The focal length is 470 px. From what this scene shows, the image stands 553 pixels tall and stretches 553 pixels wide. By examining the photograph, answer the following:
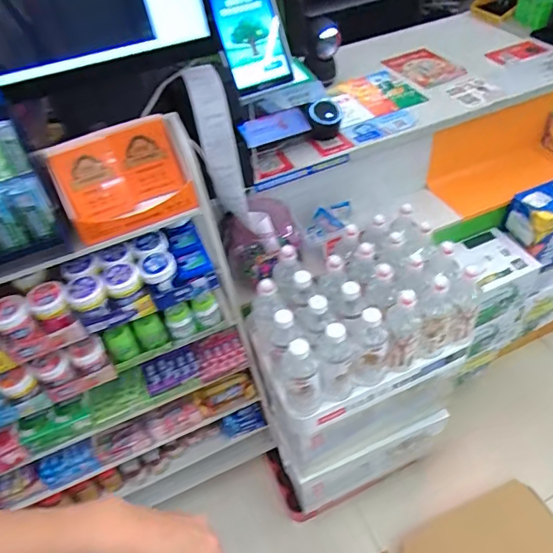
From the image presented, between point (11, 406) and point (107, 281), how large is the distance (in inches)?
11.01

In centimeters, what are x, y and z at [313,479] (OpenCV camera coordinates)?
(8.1, 44.1, 103.1)

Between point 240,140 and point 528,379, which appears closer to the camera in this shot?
point 240,140

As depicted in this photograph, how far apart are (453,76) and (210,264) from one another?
858mm

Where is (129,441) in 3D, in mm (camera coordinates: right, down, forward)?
(-306, 344, 1000)

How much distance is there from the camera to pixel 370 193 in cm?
112.0

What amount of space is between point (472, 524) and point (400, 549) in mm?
185

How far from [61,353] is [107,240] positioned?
21.8 cm

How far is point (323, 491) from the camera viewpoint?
107.7 centimetres

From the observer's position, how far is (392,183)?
1133 millimetres

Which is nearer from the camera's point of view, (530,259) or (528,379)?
(530,259)

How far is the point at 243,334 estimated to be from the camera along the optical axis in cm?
102.1

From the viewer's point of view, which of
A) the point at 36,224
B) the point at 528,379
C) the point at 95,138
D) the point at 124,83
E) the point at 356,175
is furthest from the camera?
the point at 528,379

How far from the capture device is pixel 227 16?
0.845 m

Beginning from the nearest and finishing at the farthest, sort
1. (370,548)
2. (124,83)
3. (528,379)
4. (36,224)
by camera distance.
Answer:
(36,224), (124,83), (370,548), (528,379)

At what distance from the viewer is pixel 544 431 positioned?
1.338 m

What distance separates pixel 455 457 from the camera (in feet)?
4.221

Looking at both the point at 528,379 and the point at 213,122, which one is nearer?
the point at 213,122

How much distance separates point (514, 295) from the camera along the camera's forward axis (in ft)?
3.628

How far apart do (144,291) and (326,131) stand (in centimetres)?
53.4

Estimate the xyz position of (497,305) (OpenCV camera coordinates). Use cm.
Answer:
(53.1, 6.9, 110.5)

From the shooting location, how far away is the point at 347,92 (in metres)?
1.141

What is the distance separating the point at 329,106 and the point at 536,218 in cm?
54.4
